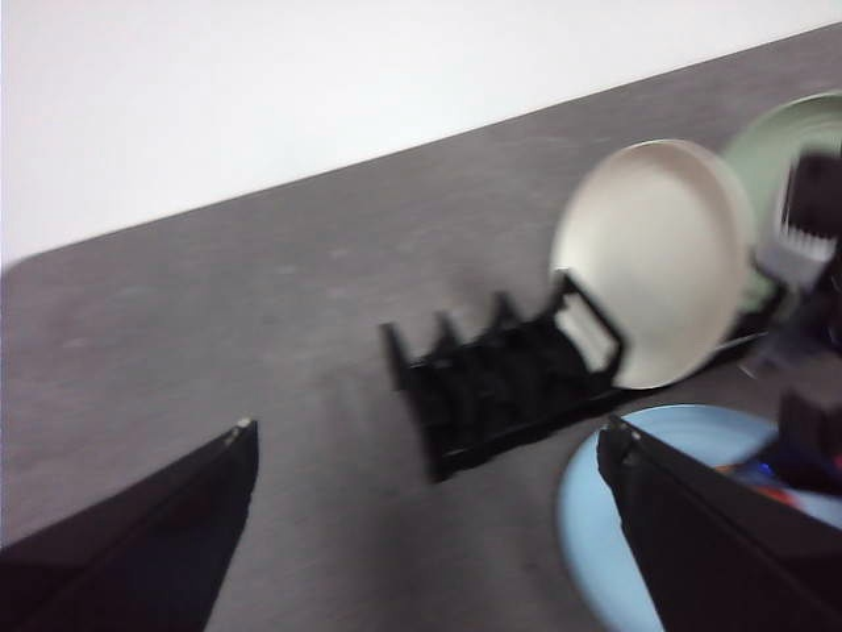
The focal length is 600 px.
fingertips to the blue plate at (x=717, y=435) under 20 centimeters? No.
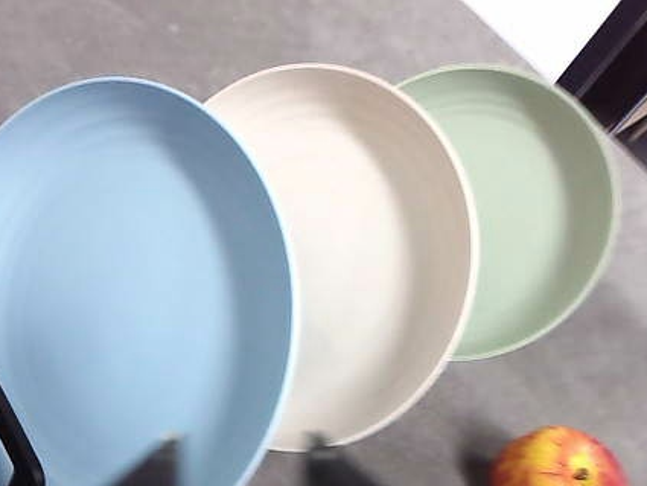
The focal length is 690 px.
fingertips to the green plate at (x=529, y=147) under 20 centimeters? No.
